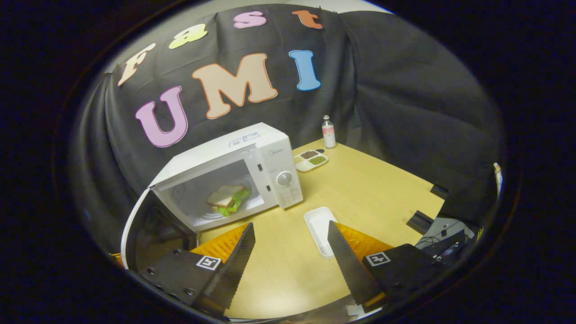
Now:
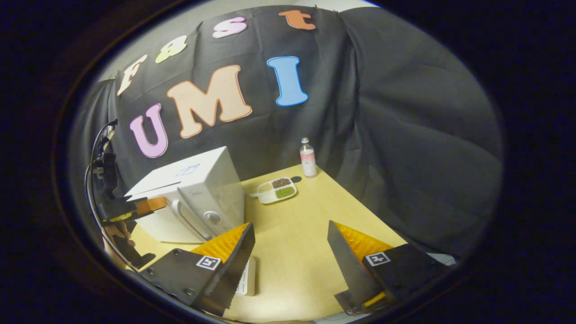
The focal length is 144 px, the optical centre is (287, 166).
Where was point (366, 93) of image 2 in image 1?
[363, 82]
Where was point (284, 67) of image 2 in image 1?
[302, 58]
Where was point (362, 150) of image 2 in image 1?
[362, 128]
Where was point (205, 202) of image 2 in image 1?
[283, 162]
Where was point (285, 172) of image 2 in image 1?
[306, 147]
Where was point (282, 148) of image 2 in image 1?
[301, 127]
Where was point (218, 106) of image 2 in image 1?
[248, 88]
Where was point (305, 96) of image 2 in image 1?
[318, 83]
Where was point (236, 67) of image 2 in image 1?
[263, 55]
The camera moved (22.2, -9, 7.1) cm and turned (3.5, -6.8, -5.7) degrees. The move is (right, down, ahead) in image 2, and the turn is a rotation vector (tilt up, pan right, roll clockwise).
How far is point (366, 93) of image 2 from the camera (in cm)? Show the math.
Same point in image 1: (363, 82)
Lens distortion: too large to triangulate
Depth by eye: about 59.2 cm
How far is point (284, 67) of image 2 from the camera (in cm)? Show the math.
Same point in image 1: (302, 58)
Lens distortion: too large to triangulate
Depth by eye: about 50.6 cm
